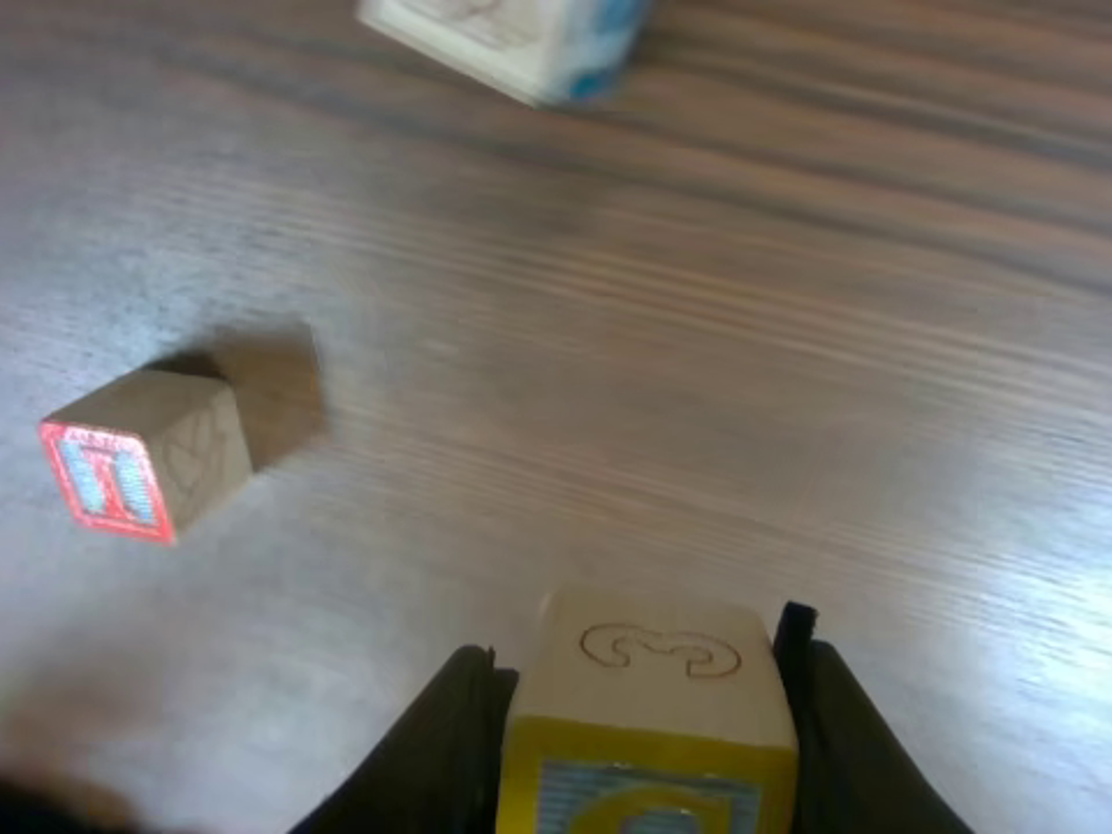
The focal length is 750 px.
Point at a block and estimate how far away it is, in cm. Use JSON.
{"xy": [649, 737], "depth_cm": 7.0}
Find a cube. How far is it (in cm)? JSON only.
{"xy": [543, 47], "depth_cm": 10.9}
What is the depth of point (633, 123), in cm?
14.0
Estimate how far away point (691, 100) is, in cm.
13.6
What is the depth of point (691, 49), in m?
0.132
